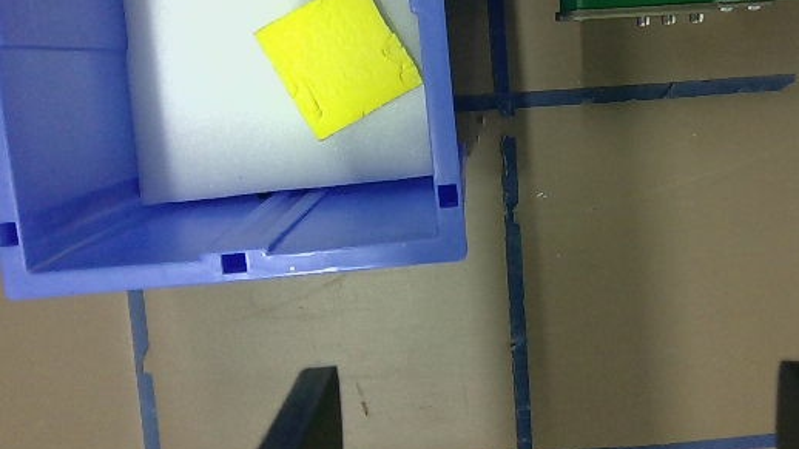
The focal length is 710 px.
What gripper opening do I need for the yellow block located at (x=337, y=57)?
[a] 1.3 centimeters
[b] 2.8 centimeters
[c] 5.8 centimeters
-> [c] 5.8 centimeters
